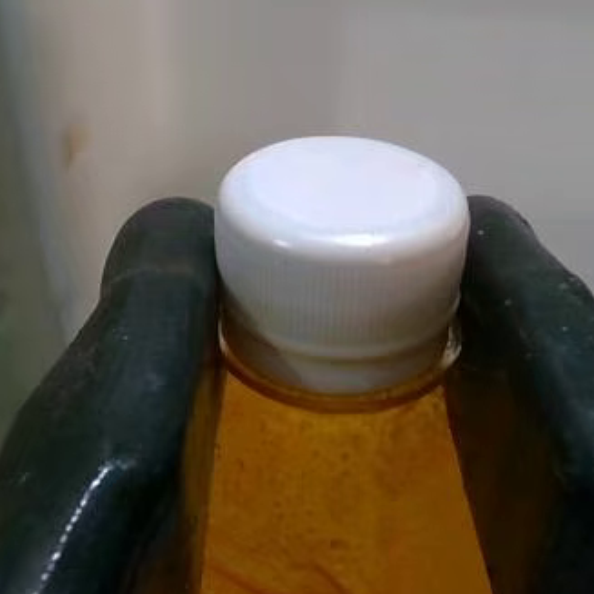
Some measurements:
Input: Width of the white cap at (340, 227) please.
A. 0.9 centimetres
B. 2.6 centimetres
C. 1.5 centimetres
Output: B
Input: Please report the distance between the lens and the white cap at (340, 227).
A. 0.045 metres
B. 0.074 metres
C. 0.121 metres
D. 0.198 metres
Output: B
